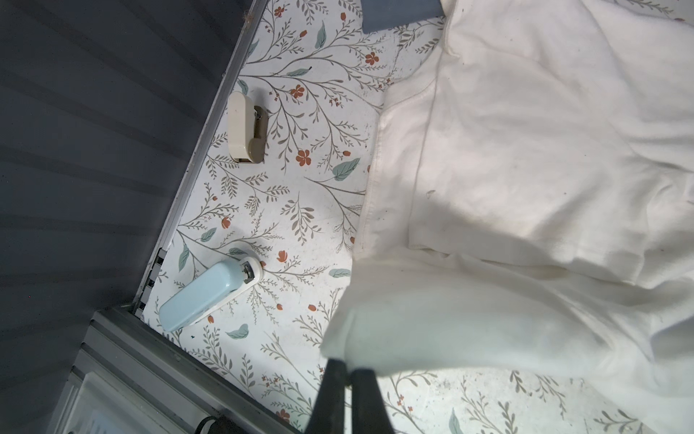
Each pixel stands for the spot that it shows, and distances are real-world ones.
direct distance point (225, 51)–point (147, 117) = 5.7 inches
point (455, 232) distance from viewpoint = 8.9 inches
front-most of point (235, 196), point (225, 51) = point (235, 196)
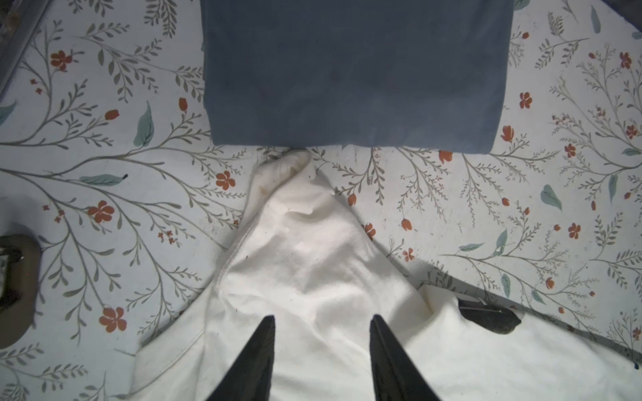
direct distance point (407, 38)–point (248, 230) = 7.5 inches
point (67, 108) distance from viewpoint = 6.5 inches
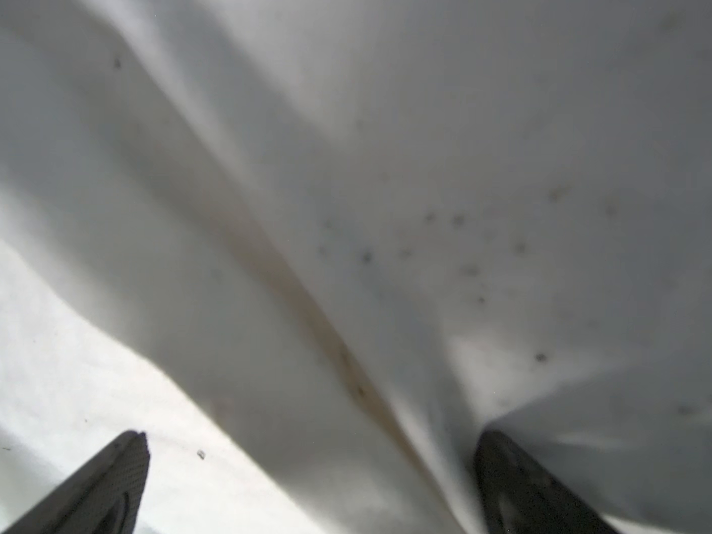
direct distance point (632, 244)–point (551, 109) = 1.3 inches
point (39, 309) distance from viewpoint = 5.2 inches
